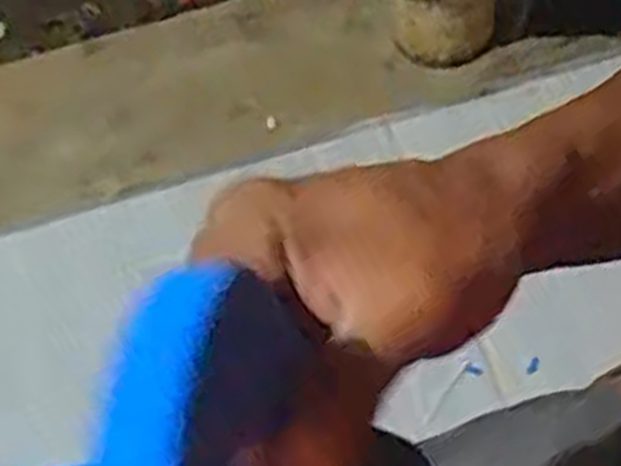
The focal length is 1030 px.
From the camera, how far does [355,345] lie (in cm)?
22.6

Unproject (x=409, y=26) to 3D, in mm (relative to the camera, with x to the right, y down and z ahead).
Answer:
(98, -201, 1021)

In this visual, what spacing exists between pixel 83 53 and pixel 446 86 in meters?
0.39

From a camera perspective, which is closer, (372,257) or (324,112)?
(372,257)

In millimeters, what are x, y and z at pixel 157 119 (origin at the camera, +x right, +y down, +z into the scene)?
(-151, -113, 1085)

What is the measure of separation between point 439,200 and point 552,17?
700 mm

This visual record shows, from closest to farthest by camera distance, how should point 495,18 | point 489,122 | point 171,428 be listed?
point 171,428 < point 489,122 < point 495,18

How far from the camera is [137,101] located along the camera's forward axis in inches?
43.26

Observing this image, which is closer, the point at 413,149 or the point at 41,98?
the point at 413,149

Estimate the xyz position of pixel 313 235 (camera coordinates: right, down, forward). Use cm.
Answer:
(0.1, 0.1, 23.6)

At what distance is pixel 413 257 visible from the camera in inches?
9.29

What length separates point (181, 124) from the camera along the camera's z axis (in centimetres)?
107.5

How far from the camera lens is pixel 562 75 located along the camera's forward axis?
2.883ft

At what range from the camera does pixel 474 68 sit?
1075 mm

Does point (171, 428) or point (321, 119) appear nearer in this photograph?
point (171, 428)

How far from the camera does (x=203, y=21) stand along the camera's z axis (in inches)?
45.94

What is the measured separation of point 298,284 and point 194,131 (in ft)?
2.79

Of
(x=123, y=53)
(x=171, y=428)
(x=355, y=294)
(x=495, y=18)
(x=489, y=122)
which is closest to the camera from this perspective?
(x=171, y=428)

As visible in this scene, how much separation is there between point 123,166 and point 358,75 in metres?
0.25

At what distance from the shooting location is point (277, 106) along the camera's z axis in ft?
3.52

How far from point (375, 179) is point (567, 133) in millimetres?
80

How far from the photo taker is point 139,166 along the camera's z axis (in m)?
1.06

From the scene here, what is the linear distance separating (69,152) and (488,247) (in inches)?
34.66
